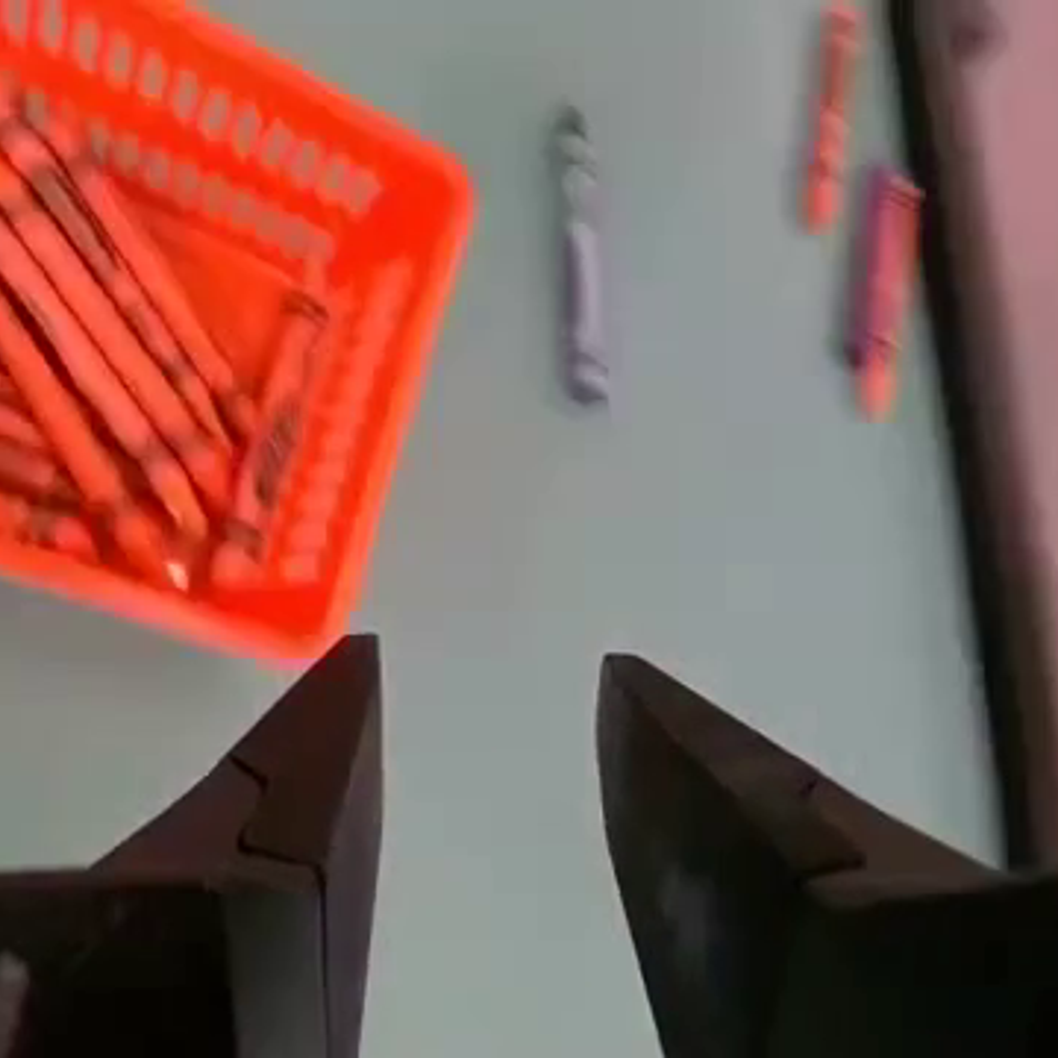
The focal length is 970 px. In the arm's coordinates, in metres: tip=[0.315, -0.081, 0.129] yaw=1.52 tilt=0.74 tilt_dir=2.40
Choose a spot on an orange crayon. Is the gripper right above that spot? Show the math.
Orange crayon: at (830, 113)
Spot straight below the gripper: (159, 709)
Gap right in the picture: about 0.244 m
Gap up in the picture: about 0.227 m
Picture right, in the arm's axes = (cos(yaw), sin(yaw)) = (cos(1.52), sin(1.52)) = (0.051, 0.999)
Picture up, in the arm's axes = (-sin(yaw), cos(yaw)) = (-0.999, 0.051)
Move = gap right * picture right + gap up * picture up = 0.244 * (0.051, 0.999) + 0.227 * (-0.999, 0.051) = (-0.214, 0.255) m
Target = tip + move = (0.315, -0.081) + (-0.214, 0.255) = (0.101, 0.174) m
Length of the move = sqrt((-0.214)^2 + 0.255^2) = 0.333 m
Lined up (within 0.02 m)? 0.333 >= 0.02, so no
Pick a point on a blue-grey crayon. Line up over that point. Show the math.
Blue-grey crayon: at (577, 251)
Spot straight below the gripper: (159, 709)
Gap right in the picture: about 0.121 m
Gap up in the picture: about 0.139 m
Picture right, in the arm's axes = (cos(yaw), sin(yaw)) = (cos(1.52), sin(1.52)) = (0.051, 0.999)
Picture up, in the arm's axes = (-sin(yaw), cos(yaw)) = (-0.999, 0.051)
Move = gap right * picture right + gap up * picture up = 0.121 * (0.051, 0.999) + 0.139 * (-0.999, 0.051) = (-0.133, 0.128) m
Target = tip + move = (0.315, -0.081) + (-0.133, 0.128) = (0.182, 0.047) m
Length of the move = sqrt((-0.133)^2 + 0.128^2) = 0.185 m
Already lined up (within 0.02 m)? 0.185 >= 0.02, so no
